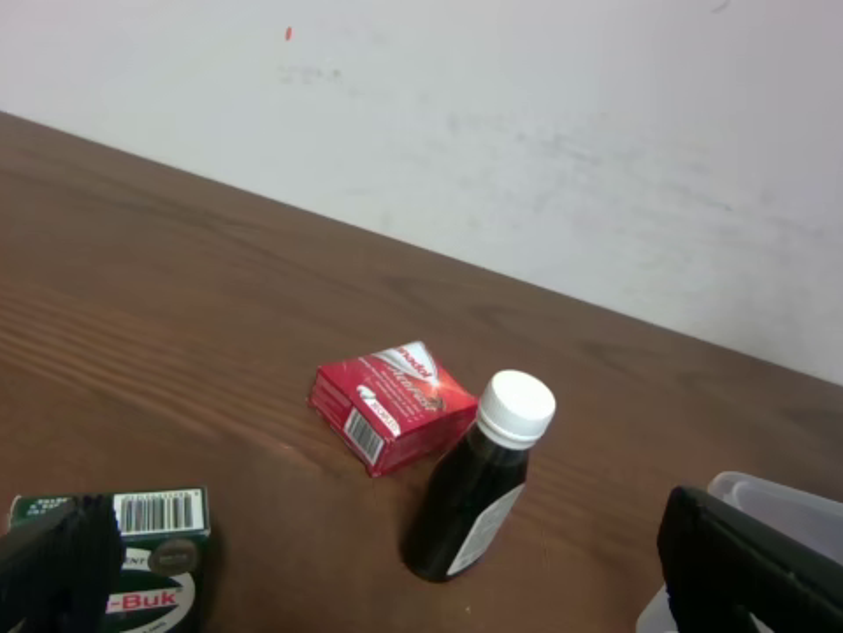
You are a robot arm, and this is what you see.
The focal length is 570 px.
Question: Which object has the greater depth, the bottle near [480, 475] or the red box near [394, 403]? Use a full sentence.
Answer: Comparing the bottle near [480, 475] with the red box near [394, 403], the object at greater depth is the red box.

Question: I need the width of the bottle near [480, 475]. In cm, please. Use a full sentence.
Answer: For the bottle near [480, 475], the width is 3.8 centimeters.

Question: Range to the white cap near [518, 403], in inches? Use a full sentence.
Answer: The range from the camera to the white cap near [518, 403] is 9.5 inches.

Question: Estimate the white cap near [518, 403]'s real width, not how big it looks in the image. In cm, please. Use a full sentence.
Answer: Edge to edge, the white cap near [518, 403] spans 3.0 centimeters.

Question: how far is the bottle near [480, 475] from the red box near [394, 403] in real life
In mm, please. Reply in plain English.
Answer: Straight-line distance, the red box near [394, 403] to the bottle near [480, 475]: 90 millimeters.

